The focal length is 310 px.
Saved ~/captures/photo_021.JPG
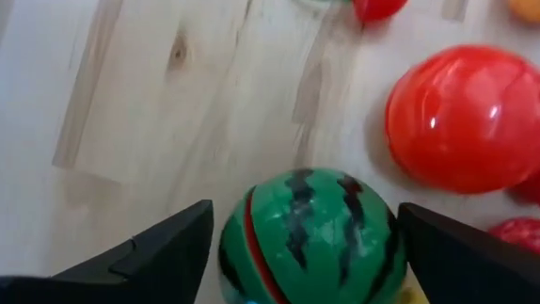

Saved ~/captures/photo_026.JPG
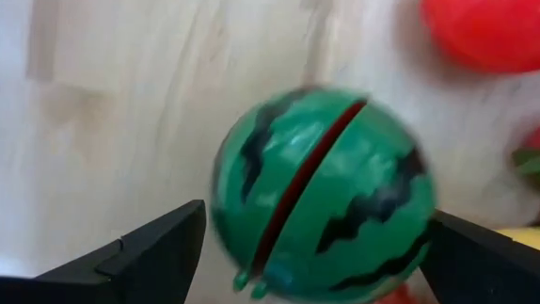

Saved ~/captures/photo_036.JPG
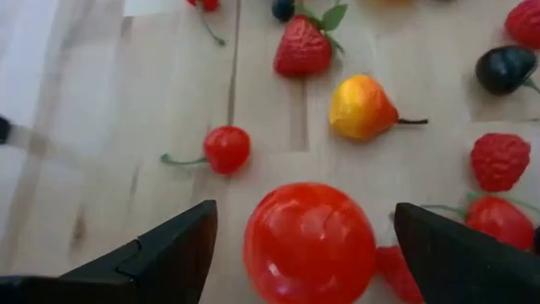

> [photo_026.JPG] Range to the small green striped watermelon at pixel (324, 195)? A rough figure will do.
~7 centimetres
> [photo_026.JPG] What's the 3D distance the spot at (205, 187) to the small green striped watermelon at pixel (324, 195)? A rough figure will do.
~7 centimetres
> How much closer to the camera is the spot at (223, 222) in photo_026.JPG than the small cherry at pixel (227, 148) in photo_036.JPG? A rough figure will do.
8 centimetres
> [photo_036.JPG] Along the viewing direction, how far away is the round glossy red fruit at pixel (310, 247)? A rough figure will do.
~11 centimetres
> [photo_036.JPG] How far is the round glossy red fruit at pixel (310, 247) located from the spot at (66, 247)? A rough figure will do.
~14 centimetres
